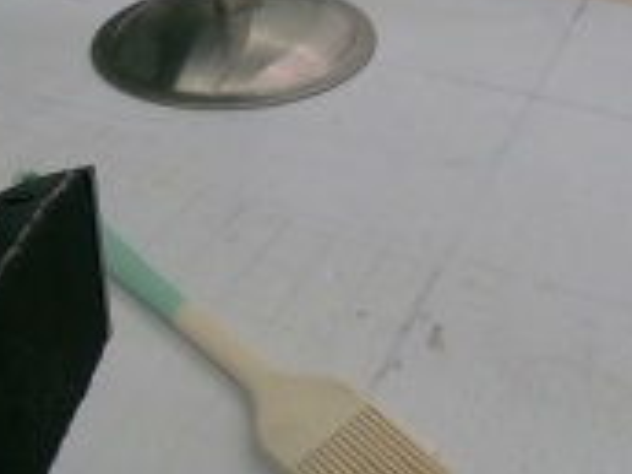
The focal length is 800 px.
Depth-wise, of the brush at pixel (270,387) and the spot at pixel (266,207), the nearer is the brush at pixel (270,387).
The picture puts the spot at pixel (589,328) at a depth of twenty-five centimetres.
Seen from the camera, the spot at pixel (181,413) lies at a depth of twenty-three centimetres.
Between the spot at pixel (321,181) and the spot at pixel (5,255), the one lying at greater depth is the spot at pixel (321,181).
